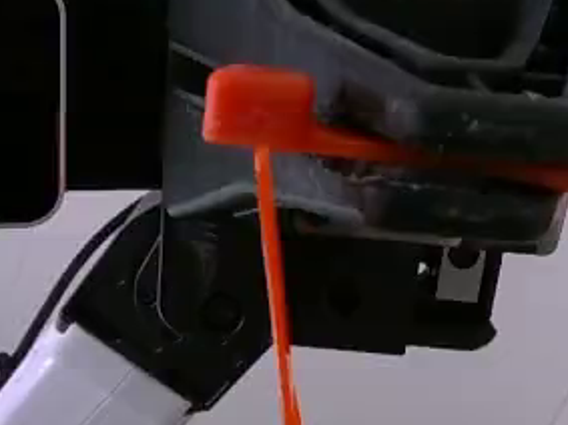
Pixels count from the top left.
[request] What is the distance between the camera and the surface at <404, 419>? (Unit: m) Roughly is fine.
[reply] About 0.86 m
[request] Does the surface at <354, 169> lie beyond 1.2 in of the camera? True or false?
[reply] True
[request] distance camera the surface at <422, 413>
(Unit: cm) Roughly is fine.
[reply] About 85 cm
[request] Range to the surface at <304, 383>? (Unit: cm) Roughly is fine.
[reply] About 85 cm
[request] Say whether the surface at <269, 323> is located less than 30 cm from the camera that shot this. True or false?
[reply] True
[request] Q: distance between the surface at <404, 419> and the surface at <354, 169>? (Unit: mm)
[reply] About 834 mm
